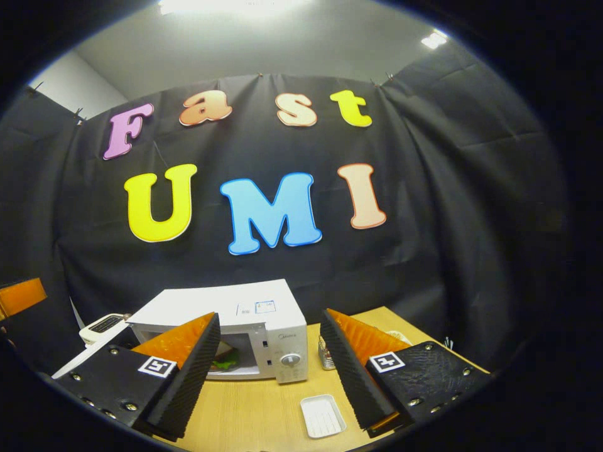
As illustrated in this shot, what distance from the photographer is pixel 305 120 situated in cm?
76.4

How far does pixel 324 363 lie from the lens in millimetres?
412

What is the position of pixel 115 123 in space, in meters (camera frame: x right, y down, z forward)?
(-0.839, -0.578, 0.502)

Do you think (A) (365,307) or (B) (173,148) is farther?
(A) (365,307)

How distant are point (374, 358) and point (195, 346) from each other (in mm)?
94

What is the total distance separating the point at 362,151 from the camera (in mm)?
823

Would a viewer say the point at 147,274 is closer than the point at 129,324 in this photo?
No

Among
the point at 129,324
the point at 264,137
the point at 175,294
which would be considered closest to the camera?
the point at 129,324

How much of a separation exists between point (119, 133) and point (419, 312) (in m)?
1.680

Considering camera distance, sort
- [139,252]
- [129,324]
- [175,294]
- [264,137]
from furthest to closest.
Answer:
[264,137]
[139,252]
[175,294]
[129,324]

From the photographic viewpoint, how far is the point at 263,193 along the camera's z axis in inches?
27.85

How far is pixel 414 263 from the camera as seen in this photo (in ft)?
2.660

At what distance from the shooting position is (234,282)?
0.669 m

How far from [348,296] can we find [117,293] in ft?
3.153

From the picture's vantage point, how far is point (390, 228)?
2.712 feet

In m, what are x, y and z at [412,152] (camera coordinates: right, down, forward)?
(0.570, -0.402, 0.818)

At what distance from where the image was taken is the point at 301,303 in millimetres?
713

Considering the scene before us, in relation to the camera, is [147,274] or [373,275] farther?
[373,275]

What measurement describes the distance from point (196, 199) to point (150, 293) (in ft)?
1.505

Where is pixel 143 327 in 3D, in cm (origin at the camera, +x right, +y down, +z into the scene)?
(-33.5, 25.9, 28.2)

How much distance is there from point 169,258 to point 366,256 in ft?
2.501

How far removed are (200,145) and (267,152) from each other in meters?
0.264

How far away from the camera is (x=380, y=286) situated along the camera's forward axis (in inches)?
31.05
